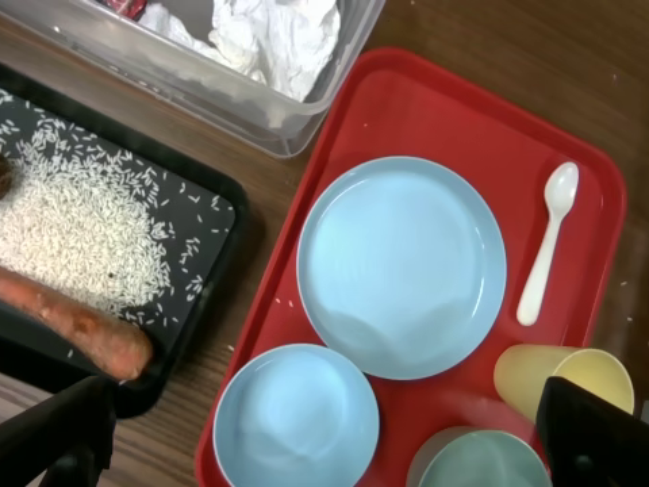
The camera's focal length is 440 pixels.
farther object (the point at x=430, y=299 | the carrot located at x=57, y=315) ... The point at x=430, y=299
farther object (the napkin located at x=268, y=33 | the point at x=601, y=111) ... The point at x=601, y=111
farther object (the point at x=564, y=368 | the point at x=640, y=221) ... The point at x=640, y=221
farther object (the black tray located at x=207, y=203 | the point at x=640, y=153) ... The point at x=640, y=153
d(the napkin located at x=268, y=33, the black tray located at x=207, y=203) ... 14.6 cm
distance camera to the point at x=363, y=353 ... 36.4 cm
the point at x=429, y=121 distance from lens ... 39.7 cm
